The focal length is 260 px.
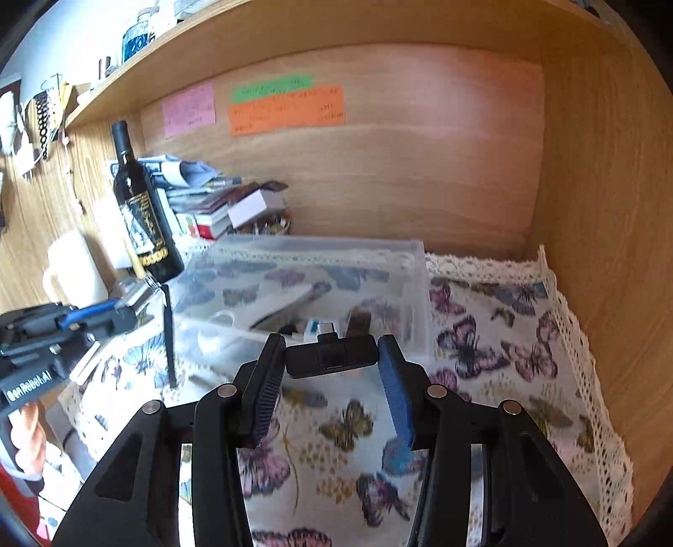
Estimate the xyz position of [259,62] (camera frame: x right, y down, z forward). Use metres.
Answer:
(-0.114, -0.348, 0.299)

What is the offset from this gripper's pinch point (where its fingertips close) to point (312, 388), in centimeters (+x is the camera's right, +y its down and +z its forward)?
(-1.7, 6.1, 8.8)

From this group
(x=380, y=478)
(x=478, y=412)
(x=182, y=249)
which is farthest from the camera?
(x=182, y=249)

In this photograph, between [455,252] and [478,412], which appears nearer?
[478,412]

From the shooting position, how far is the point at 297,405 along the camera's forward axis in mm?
203

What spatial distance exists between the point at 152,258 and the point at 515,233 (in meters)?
0.60

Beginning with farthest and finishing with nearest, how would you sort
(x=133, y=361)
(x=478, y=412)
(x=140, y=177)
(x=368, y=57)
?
(x=140, y=177) > (x=368, y=57) > (x=133, y=361) > (x=478, y=412)

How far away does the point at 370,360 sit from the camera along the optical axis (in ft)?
0.39

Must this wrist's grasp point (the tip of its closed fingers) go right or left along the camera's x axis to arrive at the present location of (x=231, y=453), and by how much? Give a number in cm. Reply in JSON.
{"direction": "left", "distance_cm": 2.8}

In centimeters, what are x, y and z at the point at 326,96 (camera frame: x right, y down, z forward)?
(-0.5, -27.5, 32.1)

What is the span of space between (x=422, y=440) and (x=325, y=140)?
403 millimetres

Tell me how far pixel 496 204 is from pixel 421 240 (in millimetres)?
144

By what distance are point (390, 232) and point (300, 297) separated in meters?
0.21

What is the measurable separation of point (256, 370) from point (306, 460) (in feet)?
0.42

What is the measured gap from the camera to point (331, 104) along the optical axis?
32.8cm

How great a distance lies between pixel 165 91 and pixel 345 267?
0.51 m

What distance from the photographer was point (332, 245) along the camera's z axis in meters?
0.36

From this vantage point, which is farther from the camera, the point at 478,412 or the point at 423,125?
the point at 423,125

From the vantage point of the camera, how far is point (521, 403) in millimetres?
165

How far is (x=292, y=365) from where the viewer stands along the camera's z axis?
117 millimetres

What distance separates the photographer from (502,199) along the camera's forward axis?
32.9 cm

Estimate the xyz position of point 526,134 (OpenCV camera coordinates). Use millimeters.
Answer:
(291, -214, 257)

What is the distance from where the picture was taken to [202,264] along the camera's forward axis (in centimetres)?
39.2

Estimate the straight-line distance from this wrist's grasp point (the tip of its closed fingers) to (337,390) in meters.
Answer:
0.10

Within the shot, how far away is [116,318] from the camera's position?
0.414ft

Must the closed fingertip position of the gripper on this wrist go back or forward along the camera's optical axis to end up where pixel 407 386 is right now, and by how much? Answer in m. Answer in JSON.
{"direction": "back", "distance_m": 0.049}

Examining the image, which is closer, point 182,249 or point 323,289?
point 323,289
